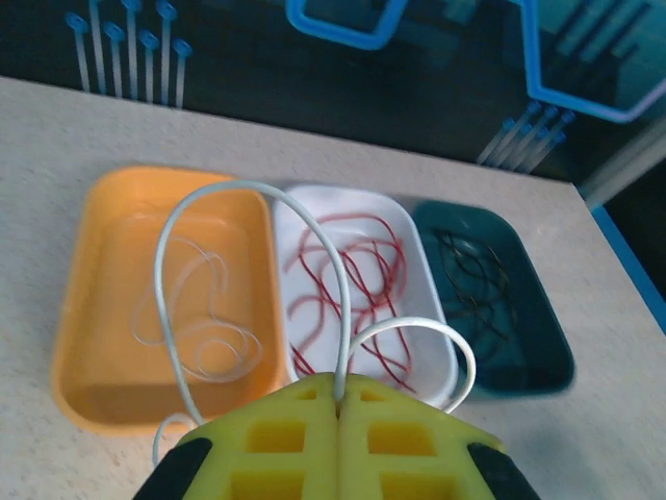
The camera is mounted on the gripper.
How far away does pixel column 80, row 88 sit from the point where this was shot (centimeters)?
The camera is 50.3 centimeters from pixel column 80, row 88.
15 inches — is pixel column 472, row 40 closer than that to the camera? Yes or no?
No
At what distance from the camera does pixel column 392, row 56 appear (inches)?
It's 20.9 inches away.
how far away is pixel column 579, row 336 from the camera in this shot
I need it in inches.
That's 21.8 inches.
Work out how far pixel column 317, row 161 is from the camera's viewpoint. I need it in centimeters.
Approximately 57.6 centimeters.
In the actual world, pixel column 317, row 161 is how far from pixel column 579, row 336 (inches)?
Approximately 17.2 inches.
